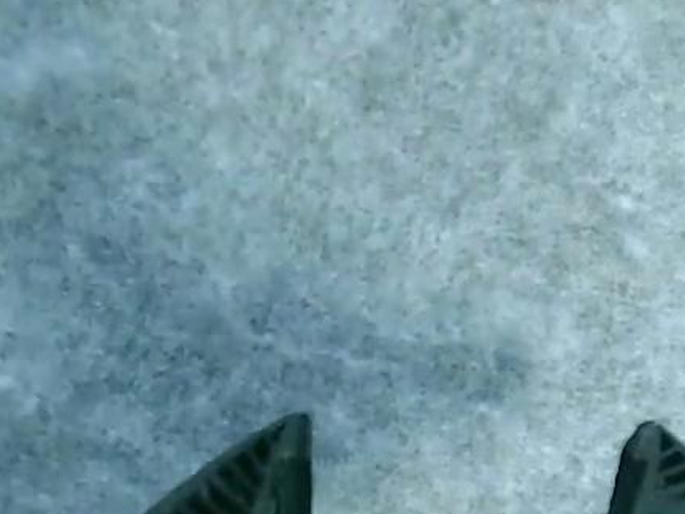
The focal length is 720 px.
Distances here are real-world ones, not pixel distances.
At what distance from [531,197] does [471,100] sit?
2.7 centimetres

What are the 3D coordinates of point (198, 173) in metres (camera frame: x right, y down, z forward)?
(-0.032, -0.018, 0.161)

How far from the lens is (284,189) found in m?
0.16

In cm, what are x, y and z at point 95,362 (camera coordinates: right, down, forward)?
(-5.2, 2.2, 15.1)

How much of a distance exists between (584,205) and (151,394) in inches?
4.13

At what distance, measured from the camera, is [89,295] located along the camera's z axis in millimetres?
154

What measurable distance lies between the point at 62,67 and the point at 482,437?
0.406 ft

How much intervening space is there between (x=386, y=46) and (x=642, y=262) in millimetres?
77

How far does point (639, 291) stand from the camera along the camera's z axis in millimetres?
162

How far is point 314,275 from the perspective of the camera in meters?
0.16

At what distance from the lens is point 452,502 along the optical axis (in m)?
0.15

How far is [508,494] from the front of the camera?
151 millimetres

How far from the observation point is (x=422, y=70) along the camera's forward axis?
0.559ft

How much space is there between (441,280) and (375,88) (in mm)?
47

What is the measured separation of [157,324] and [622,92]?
120 millimetres

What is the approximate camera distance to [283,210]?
0.16m

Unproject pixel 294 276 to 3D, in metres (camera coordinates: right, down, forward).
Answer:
(-0.011, 0.004, 0.157)

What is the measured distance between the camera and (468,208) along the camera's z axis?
0.16 m
